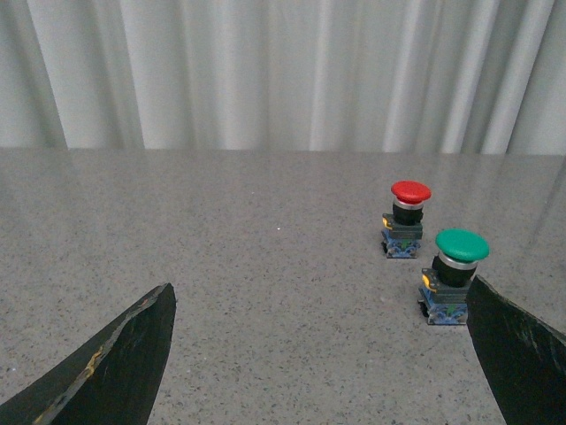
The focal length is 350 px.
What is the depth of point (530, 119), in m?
0.656
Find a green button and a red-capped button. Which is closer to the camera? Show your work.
Green button: pixel (462, 245), depth: about 26.4 cm
Red-capped button: pixel (409, 192), depth: about 34.1 cm
Compare the depths: 26.4 < 34.1
Closer to the camera: green button
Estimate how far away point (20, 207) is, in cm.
46.6
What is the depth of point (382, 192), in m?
0.518
